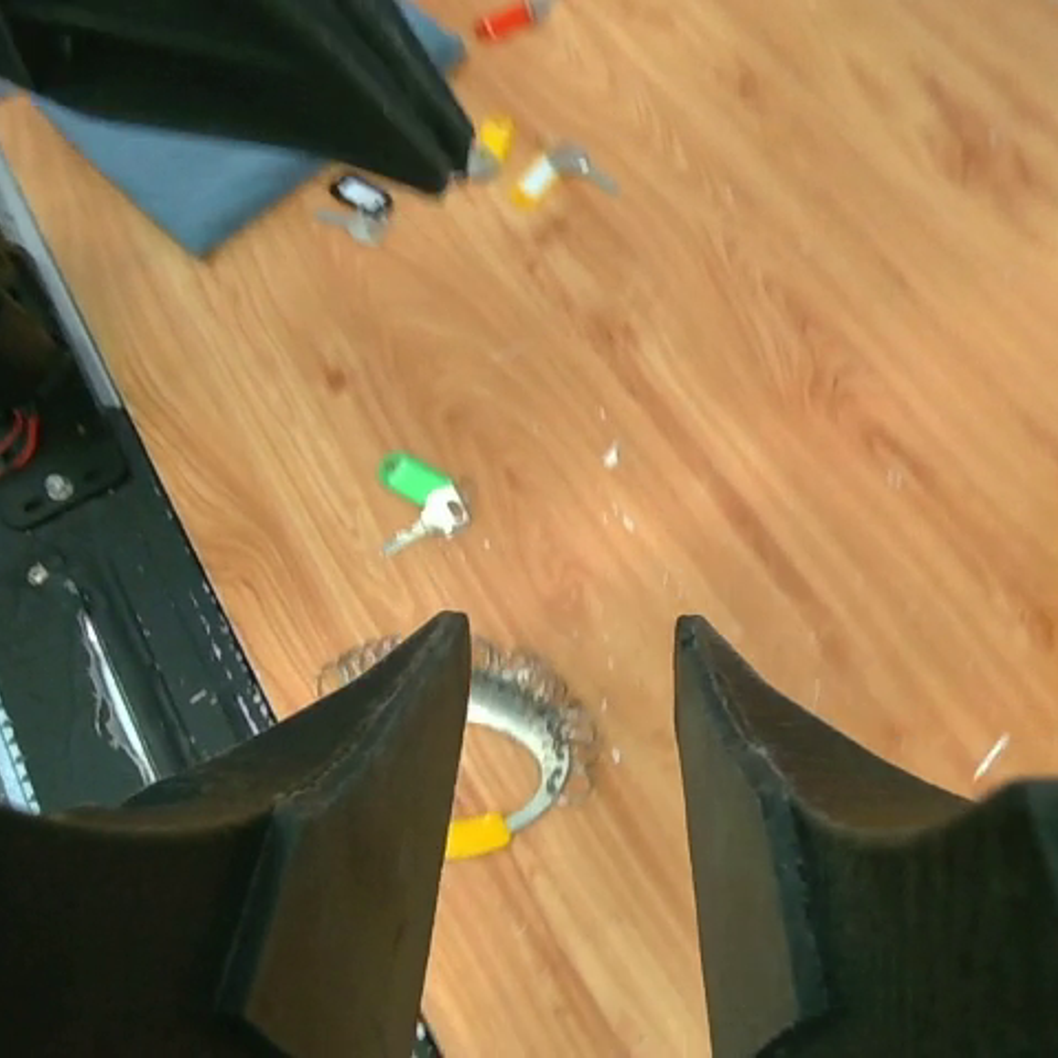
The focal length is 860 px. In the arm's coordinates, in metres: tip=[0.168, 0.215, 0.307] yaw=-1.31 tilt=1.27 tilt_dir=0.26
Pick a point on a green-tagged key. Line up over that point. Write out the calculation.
Green-tagged key: at (404, 472)
Where the gripper would land: (593, 799)
Error right in the image ≈ -0.109 m
Error up in the image ≈ 0.177 m
Image right, in the arm's axes = (cos(yaw), sin(yaw)) = (cos(-1.31), sin(-1.31)) = (0.258, -0.966)
Image up, in the arm's axes = (-sin(yaw), cos(yaw)) = (0.966, 0.258)
Move = error right × image right + error up × image up = -0.109 × (0.258, -0.966) + 0.177 × (0.966, 0.258) = (0.143, 0.151) m
Target = tip + move = (0.168, 0.215) + (0.143, 0.151) = (0.311, 0.366) m
Length of the move = √(0.143² + 0.151²) = 0.208 m
Lined up already (within 0.02 m)? 0.208 ≥ 0.02, so no
